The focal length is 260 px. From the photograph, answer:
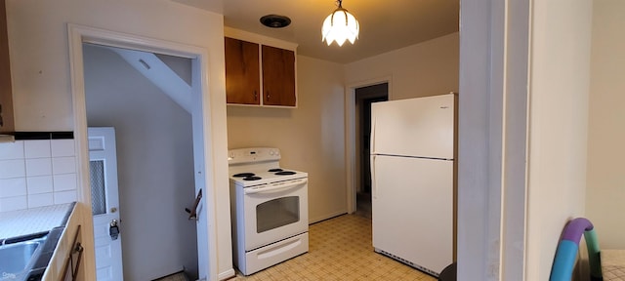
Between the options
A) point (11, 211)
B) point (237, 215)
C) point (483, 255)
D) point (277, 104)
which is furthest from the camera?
point (277, 104)

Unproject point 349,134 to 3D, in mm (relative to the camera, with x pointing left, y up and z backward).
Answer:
(-549, 95, -3920)

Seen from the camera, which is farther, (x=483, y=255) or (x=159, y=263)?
(x=159, y=263)

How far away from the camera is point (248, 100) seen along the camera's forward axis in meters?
2.57

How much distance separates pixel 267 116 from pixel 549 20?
278 centimetres

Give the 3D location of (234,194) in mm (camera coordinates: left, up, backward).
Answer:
(725, -506, -2443)

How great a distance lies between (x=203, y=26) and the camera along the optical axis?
82.9 inches

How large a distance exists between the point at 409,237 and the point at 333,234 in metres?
1.08

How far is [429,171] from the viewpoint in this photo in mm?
2180

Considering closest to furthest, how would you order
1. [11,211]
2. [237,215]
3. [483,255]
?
[483,255] → [11,211] → [237,215]

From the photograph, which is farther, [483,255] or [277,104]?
[277,104]

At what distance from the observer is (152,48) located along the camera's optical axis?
6.23 feet

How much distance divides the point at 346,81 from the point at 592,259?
3.24 m

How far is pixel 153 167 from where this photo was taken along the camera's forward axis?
9.37 feet

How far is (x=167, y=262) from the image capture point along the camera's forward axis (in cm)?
297

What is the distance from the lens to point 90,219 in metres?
1.71

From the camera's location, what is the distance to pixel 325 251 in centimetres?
277

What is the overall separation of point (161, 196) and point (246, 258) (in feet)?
4.34

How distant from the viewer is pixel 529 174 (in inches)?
18.0

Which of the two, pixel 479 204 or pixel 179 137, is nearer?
pixel 479 204

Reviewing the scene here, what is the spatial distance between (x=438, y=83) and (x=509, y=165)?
8.83 feet

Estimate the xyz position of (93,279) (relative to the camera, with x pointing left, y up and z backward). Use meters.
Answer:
(1.44, -0.91, -1.71)

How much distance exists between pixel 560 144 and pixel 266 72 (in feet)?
8.01
